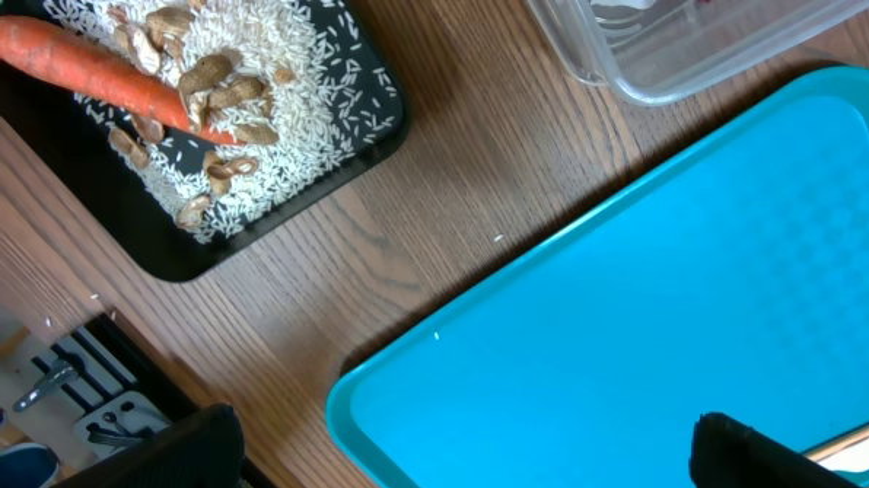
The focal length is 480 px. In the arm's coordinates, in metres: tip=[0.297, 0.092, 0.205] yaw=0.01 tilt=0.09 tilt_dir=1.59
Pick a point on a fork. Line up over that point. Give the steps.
Fork: pixel (866, 453)
Where the gripper would land: (468, 195)
Offset right in the picture ≈ 0.298 m
Offset up in the picture ≈ -0.190 m
Picture right, in the arm's axes = (cos(yaw), sin(yaw)) = (cos(0.01), sin(0.01)) = (1.000, 0.010)
Picture up, in the arm's axes = (-sin(yaw), cos(yaw)) = (-0.010, 1.000)
Move = offset right × picture right + offset up × picture up = 0.298 × (1.000, 0.010) + (-0.190) × (-0.010, 1.000) = (0.300, -0.187) m
Target = tip + move = (0.297, 0.092) + (0.300, -0.187) = (0.597, -0.095) m
Distance to move = √(0.300² + (-0.187)²) = 0.354 m
Lined up to begin with (within 0.02 m)? 0.354 ≥ 0.02, so no
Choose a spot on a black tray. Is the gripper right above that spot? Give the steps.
Black tray: pixel (40, 109)
Where the gripper would land: (468, 195)
Offset right in the picture ≈ -0.250 m
Offset up in the picture ≈ 0.052 m
Picture right, in the arm's axes = (cos(yaw), sin(yaw)) = (cos(0.01), sin(0.01)) = (1.000, 0.010)
Picture up, in the arm's axes = (-sin(yaw), cos(yaw)) = (-0.010, 1.000)
Move = offset right × picture right + offset up × picture up = -0.250 × (1.000, 0.010) + 0.052 × (-0.010, 1.000) = (-0.251, 0.049) m
Target = tip + move = (0.297, 0.092) + (-0.251, 0.049) = (0.046, 0.141) m
Distance to move = √((-0.251)² + 0.049²) = 0.256 m
Lined up (within 0.02 m)? 0.256 ≥ 0.02, so no
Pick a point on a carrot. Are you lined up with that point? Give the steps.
Carrot: pixel (50, 53)
Where the gripper would land: (468, 195)
Offset right in the picture ≈ -0.219 m
Offset up in the picture ≈ 0.080 m
Picture right, in the arm's axes = (cos(yaw), sin(yaw)) = (cos(0.01), sin(0.01)) = (1.000, 0.010)
Picture up, in the arm's axes = (-sin(yaw), cos(yaw)) = (-0.010, 1.000)
Move = offset right × picture right + offset up × picture up = -0.219 × (1.000, 0.010) + 0.080 × (-0.010, 1.000) = (-0.220, 0.078) m
Target = tip + move = (0.297, 0.092) + (-0.220, 0.078) = (0.077, 0.170) m
Distance to move = √((-0.220)² + 0.078²) = 0.233 m
Lined up (within 0.02 m)? 0.233 ≥ 0.02, so no
